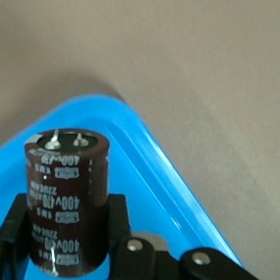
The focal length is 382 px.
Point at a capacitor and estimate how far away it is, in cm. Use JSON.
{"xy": [63, 202], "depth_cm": 12.4}
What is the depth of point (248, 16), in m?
0.261
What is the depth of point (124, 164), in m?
0.274
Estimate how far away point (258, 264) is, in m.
0.282
